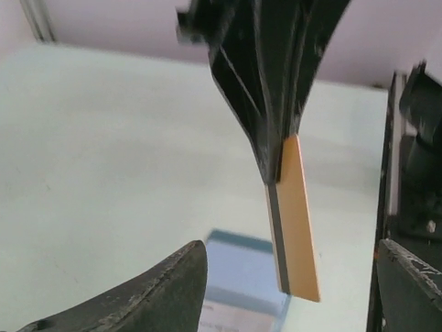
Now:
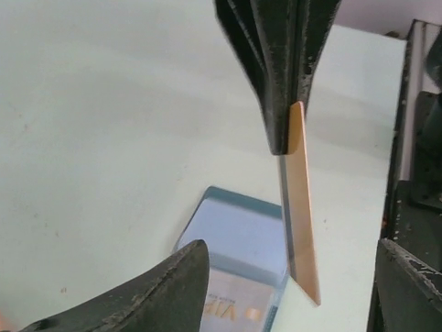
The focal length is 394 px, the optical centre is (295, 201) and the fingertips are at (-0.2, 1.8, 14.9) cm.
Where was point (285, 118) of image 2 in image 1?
[279, 152]
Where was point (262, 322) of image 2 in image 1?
out of view
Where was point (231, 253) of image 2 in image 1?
[235, 288]
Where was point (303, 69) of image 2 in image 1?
[294, 111]
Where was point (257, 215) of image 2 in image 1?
[258, 253]
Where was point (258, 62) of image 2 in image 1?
[255, 110]
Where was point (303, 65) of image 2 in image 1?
[294, 109]
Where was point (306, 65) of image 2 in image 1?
[296, 108]
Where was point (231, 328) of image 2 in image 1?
out of view
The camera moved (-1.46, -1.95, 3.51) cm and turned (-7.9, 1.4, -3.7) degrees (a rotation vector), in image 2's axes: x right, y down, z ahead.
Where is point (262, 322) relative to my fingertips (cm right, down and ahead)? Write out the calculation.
Same point in image 1: out of view, so can't triangulate
Depth by eye ≈ 31.1 cm
Right of the camera = (x − centre x) × depth / focal length = (262 − 295) × 31.1 / 394 = -2.6 cm
Down from the camera = (y − centre y) × depth / focal length = (322 − 201) × 31.1 / 394 = 9.6 cm
From the fingertips = (right, down, depth) − fingertips = (-2.6, 9.6, 31.1) − (-0.2, 1.8, 14.9) = (-2.4, 7.8, 16.2) cm
Between the fingers? no
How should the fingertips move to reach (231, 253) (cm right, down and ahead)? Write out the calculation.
Same point in image 1: (235, 288)
Lens distortion: small
Without the rotation = (235, 288) rotated by (7.9, -1.4, 3.7) degrees = (223, 228)
Parallax in y = 228 − 253 = -25 px
Pixels from centre = 228 − 201 = 27 px
Depth = (focal length × move down − pixels from centre × move ahead) / parallax = (394 × (-1.95) − 27 × 3.51) / (-25) = (-768.3 − 94.77) / (-25) = -863.07 / (-25) = 34.5 cm
Right of the camera = (x − centre x) × depth / focal length = (231 − 295) × 34.5 / 394 = -5.6 cm
Down from the camera = (y − centre y) × depth / focal length = (253 − 201) × 34.5 / 394 = 4.6 cm
From the fingertips = (right, down, depth) − fingertips = (-5.6, 4.6, 34.5) − (-0.2, 1.8, 14.9) = (-5.4, 2.8, 19.6) cm
Between the fingers? no
